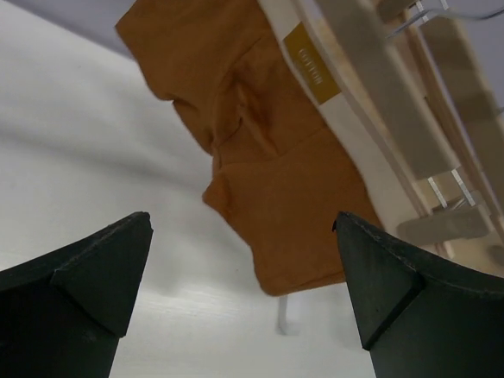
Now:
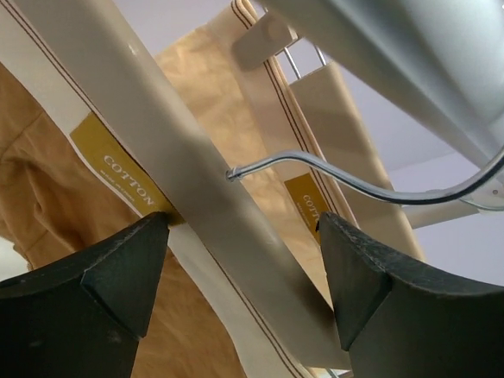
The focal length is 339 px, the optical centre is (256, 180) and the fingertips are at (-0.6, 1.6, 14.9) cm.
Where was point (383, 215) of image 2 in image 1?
[484, 120]
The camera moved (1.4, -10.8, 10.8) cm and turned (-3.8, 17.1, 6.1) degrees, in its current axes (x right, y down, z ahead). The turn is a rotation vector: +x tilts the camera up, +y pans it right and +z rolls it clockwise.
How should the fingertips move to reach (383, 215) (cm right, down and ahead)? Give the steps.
In image 1: (484, 120)
Lens distortion: small
Without the rotation = (484, 120) rotated by (3.8, -17.1, -6.1) degrees = (353, 90)
Disparity in y = 90 − 215 = -125 px
Pixels from centre = 90 − 180 = -90 px
Depth = (focal length × move down − pixels from centre × move ahead) ÷ disparity = (339 × (-10.8) − (-90) × 10.8) ÷ (-125) = (-3661.2 − (-972)) ÷ (-125) = -2689.2 ÷ (-125) = 21.5 cm
Right of the camera = (x − centre x) × depth ÷ focal length = (383 − 256) × 21.5 ÷ 339 = 8.1 cm
Down from the camera = (y − centre y) × depth ÷ focal length = (215 − 180) × 21.5 ÷ 339 = 2.2 cm
Offset = (right, down, depth) − fingertips = (8.1, 2.2, 21.5) − (-0.6, 1.6, 14.9) = (8.7, 0.6, 6.6) cm
Between the fingers? no
